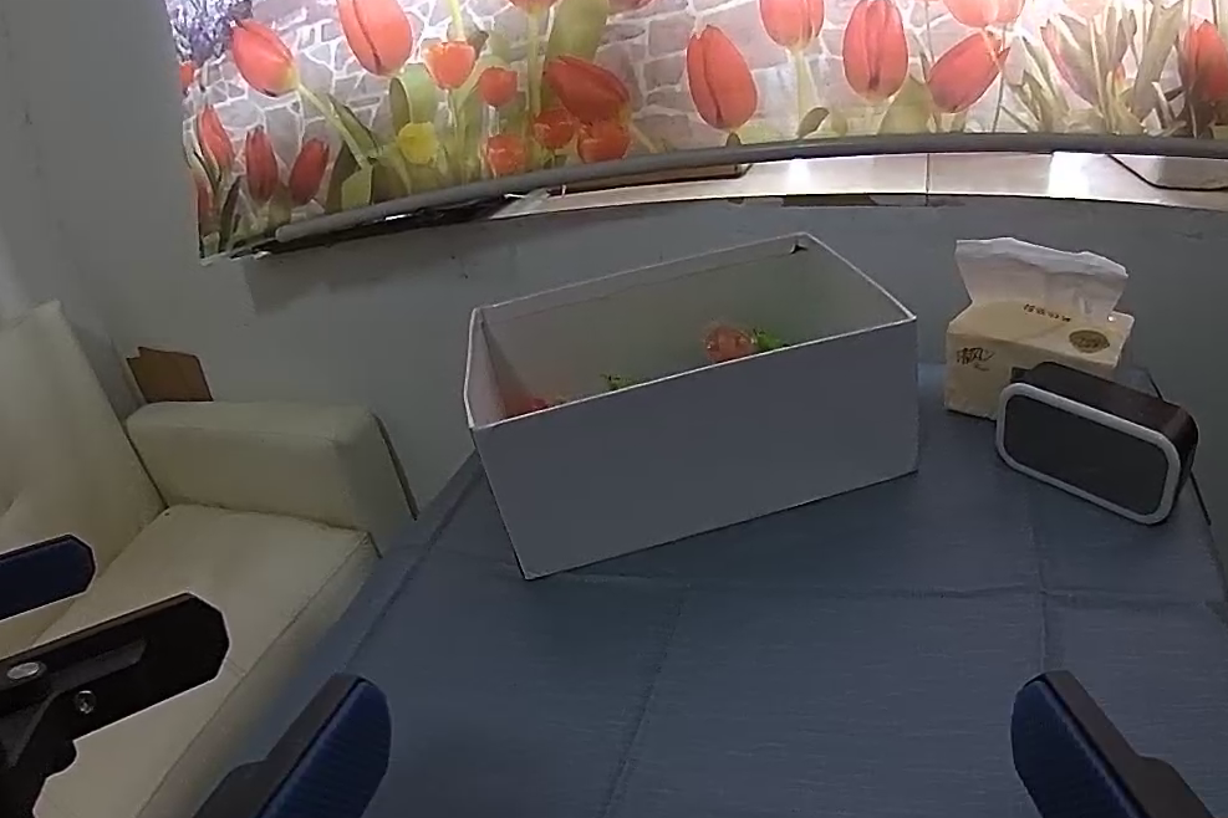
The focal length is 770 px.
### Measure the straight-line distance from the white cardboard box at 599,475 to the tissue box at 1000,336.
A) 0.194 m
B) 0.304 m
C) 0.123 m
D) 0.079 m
B

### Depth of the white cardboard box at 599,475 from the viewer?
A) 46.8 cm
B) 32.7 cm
A

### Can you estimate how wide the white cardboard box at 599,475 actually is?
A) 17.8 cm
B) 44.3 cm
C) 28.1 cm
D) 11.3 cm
C

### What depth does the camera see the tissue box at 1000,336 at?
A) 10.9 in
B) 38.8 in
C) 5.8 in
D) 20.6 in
D

